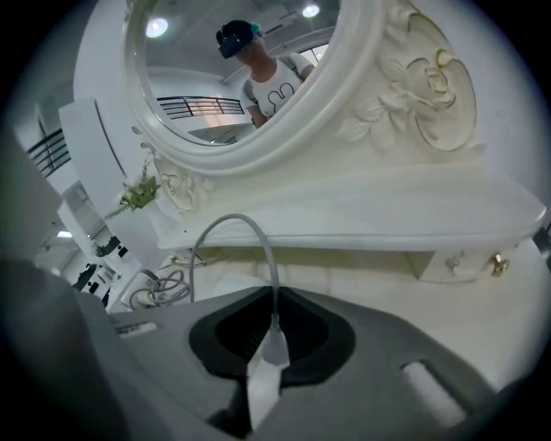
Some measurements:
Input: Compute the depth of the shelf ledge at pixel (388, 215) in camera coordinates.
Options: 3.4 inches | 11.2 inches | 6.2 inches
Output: 3.4 inches
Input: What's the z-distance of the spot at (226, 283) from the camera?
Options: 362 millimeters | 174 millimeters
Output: 174 millimeters
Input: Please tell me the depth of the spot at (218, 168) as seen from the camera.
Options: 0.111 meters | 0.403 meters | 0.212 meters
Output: 0.212 meters
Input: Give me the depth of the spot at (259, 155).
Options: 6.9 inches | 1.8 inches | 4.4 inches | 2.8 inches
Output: 6.9 inches
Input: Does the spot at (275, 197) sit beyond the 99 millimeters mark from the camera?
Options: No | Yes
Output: Yes
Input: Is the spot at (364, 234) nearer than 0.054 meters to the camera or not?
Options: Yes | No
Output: No
